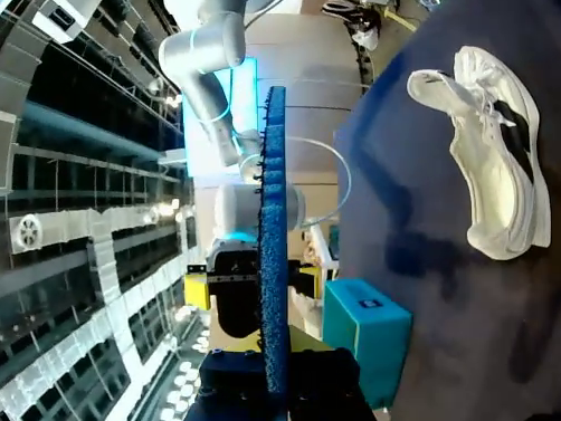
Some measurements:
What's the z-distance of point <202, 145> from the camera, in m? Number only.
Answer:
1.90
point <296, 76> further than 0.88 metres from cam
Answer:
yes
Could you check if point <129, 143> is closer to the camera than 2.6 metres?
Answer:
no
is the camera less than 0.2 metres away from point <397, 334>
Answer:
no
Using depth, how far is point <202, 145> from point <129, 143>, in m? Number only.
Answer:
3.86
